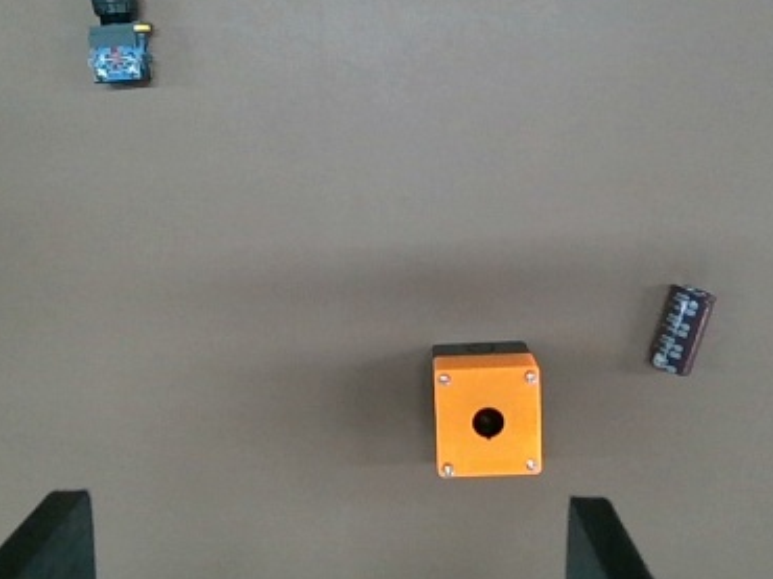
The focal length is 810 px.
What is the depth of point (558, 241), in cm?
60.0
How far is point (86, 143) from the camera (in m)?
0.60
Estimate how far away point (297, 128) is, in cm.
59.1
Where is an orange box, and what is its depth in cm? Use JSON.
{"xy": [485, 385], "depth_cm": 55.7}
